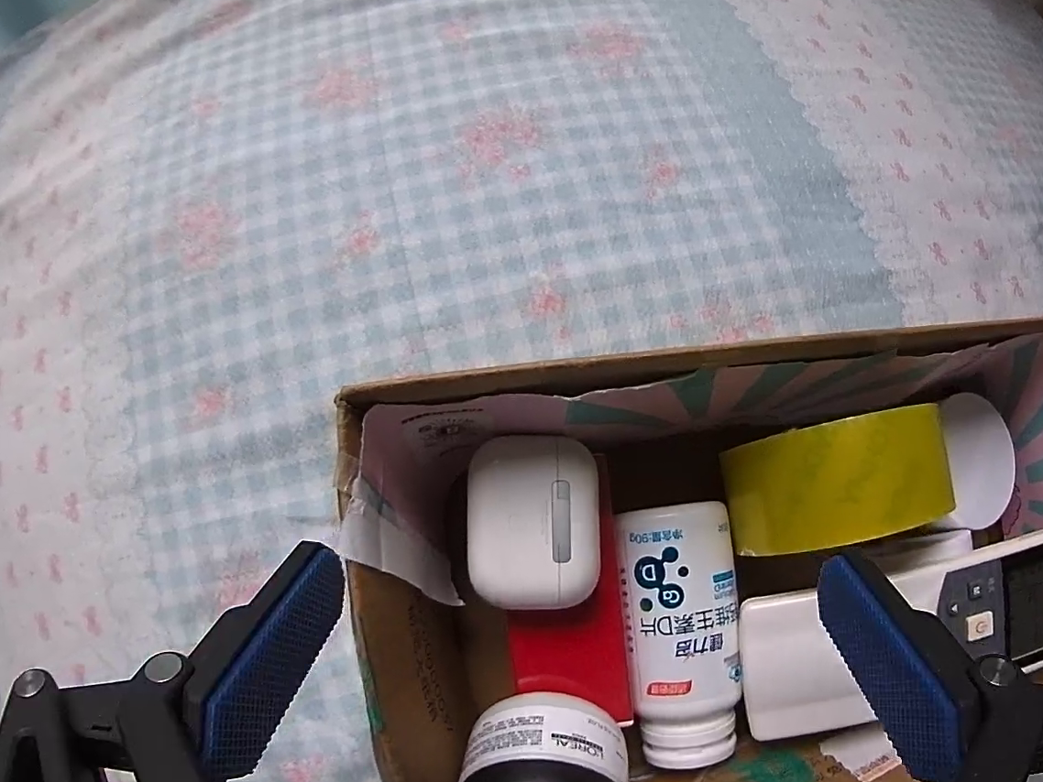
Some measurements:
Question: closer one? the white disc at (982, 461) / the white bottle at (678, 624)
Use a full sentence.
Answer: Between the white disc at (982, 461) and the white bottle at (678, 624), the lens is nearest to the white bottle.

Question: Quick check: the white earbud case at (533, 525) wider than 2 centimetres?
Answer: yes

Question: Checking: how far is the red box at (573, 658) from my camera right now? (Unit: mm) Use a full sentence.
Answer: The red box at (573, 658) has a depth from the camera of 192 millimetres.

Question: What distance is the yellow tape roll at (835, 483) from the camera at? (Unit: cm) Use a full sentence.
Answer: Seen from the camera, the yellow tape roll at (835, 483) lies at a depth of 18.0 centimetres.

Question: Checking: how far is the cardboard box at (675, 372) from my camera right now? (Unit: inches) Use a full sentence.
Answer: The cardboard box at (675, 372) sits 6.7 inches from the camera.

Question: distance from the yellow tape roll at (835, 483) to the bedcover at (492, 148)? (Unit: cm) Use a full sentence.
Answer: The yellow tape roll at (835, 483) and the bedcover at (492, 148) are 24.2 centimetres apart.

